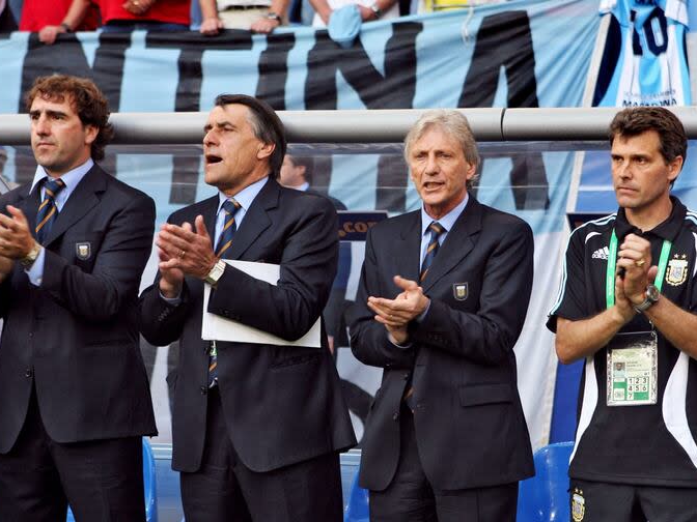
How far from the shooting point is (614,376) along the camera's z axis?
7374 mm

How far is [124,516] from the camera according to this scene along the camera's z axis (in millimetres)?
8266

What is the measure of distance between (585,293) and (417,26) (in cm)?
578

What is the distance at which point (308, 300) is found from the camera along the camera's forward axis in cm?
788

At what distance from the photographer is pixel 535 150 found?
33.9 feet

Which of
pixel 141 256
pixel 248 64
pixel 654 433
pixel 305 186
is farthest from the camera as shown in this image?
pixel 248 64

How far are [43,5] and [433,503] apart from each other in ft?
27.6

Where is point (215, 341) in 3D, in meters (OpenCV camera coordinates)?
(-0.43, 0.26, 7.96)

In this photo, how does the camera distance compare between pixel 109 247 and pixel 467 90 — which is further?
pixel 467 90

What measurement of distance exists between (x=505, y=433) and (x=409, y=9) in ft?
23.4

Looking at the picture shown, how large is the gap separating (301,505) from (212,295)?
72 cm

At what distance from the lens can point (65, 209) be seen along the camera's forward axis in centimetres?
847

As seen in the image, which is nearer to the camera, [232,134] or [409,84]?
[232,134]

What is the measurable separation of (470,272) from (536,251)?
3540 mm

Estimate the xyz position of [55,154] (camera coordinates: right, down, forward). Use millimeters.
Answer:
(-1014, -368, 8595)

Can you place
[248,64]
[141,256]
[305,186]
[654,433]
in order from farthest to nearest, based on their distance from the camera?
[248,64] > [305,186] > [141,256] > [654,433]

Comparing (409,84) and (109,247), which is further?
(409,84)

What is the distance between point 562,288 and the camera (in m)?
7.80

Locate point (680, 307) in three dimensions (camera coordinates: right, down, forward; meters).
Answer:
(0.98, 0.14, 7.32)

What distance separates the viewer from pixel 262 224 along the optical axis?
8.10m

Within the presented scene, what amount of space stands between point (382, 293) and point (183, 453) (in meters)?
0.82

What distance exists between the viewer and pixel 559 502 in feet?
34.2

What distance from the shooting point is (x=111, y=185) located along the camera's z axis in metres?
8.62
